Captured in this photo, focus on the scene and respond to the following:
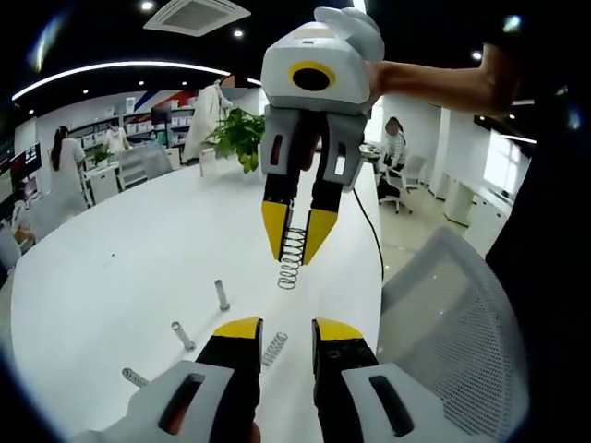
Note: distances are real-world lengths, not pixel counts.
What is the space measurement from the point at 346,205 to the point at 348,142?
0.558 metres

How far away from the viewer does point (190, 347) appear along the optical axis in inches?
7.84

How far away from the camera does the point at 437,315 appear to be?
211 mm

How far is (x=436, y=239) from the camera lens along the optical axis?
0.249m

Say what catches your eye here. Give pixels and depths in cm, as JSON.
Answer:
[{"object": "loose spring", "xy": [274, 347], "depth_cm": 22.0}]

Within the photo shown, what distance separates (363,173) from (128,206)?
4.356 ft

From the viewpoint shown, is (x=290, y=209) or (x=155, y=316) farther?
(x=155, y=316)

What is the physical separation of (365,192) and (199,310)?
0.794 metres

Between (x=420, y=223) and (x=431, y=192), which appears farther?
(x=431, y=192)

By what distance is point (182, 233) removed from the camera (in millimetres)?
450

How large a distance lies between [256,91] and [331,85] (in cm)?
621.1

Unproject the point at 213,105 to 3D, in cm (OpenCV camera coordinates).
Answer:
(-62.7, -101.9, 127.1)

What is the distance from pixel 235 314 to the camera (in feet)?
0.875

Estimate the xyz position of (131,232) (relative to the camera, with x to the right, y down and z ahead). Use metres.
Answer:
(-0.464, 0.005, 0.432)

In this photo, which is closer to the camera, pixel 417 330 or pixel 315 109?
pixel 315 109

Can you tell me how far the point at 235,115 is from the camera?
0.699 m

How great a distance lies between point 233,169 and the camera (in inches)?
42.08

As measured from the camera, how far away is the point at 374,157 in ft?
8.766
